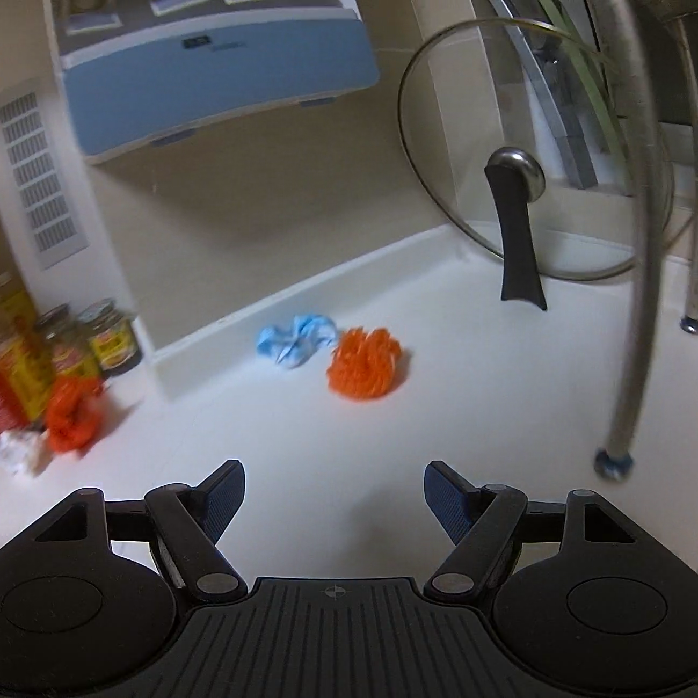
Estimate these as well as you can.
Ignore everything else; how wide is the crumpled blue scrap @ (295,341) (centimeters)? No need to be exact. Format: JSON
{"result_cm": 5}
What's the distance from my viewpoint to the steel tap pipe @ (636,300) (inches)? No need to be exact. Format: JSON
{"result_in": 6}
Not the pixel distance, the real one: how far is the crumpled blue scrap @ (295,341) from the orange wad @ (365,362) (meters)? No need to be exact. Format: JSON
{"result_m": 0.11}
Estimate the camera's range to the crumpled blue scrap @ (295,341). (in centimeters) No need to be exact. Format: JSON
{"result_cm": 41}
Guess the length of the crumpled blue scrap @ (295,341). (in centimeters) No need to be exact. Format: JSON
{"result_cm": 9}
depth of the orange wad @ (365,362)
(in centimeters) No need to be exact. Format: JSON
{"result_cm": 33}
